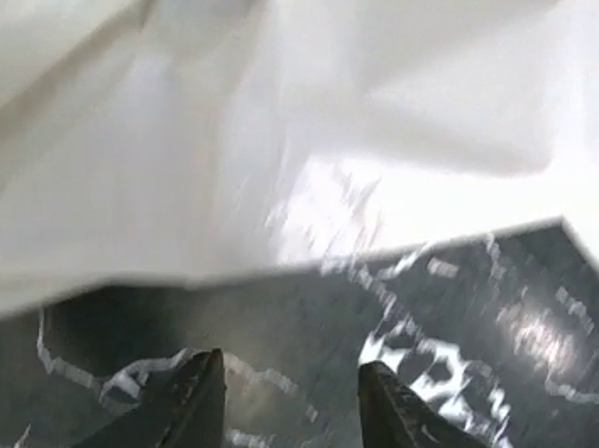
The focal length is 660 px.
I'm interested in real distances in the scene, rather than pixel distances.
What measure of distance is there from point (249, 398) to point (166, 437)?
0.110 m

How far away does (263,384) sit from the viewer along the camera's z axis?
20.1 cm

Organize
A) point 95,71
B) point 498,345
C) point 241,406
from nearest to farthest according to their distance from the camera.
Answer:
1. point 95,71
2. point 241,406
3. point 498,345

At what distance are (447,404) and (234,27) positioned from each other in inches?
5.60

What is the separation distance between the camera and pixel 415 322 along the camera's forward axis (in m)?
0.210

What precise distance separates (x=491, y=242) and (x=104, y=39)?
12.8 centimetres

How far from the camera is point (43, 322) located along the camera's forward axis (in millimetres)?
176

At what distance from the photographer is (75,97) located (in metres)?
0.162

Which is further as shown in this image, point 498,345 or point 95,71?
point 498,345

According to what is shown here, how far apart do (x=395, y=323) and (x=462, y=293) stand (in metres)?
0.025

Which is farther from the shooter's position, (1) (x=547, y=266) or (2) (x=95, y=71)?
(1) (x=547, y=266)

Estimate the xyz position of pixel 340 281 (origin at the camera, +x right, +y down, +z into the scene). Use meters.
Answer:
(0.012, 0.018, 0.199)

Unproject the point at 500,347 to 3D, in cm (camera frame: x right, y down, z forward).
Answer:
(6.9, 4.2, 22.3)

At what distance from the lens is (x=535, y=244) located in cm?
21.5

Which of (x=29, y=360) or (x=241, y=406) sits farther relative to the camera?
(x=241, y=406)

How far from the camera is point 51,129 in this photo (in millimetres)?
162

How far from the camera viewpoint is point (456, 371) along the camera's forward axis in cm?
22.1

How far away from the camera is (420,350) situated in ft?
0.703

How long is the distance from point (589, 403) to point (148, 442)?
0.205 m

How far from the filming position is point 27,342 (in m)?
0.177

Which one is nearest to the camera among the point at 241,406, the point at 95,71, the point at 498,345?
the point at 95,71

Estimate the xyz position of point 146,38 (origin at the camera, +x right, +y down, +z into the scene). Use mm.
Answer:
(-37, -44, 163)
